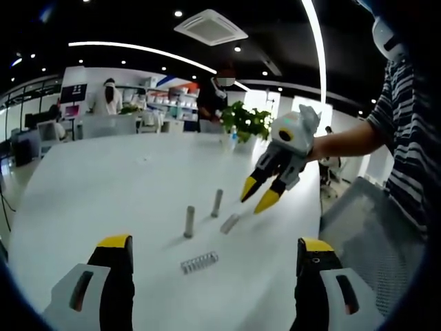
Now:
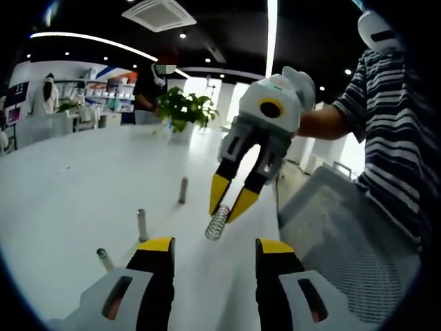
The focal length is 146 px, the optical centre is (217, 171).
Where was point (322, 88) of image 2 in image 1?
[373, 101]
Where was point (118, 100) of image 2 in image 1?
[180, 108]
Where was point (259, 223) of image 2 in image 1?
[304, 221]
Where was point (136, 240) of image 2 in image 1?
[207, 216]
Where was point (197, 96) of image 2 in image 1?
[259, 110]
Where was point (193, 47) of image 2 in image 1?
[249, 60]
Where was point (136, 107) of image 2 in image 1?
[200, 116]
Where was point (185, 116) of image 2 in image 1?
[249, 128]
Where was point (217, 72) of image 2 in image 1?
[275, 85]
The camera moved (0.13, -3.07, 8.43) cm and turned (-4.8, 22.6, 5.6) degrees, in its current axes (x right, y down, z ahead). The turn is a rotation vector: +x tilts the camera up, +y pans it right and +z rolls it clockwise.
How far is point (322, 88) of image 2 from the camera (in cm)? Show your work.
Same point in image 1: (373, 101)
Lens distortion: too large to triangulate
Depth ≈ 305.7 cm
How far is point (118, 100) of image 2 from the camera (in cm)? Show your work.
Same point in image 1: (180, 108)
Lens distortion: too large to triangulate
Depth ≈ 294.3 cm
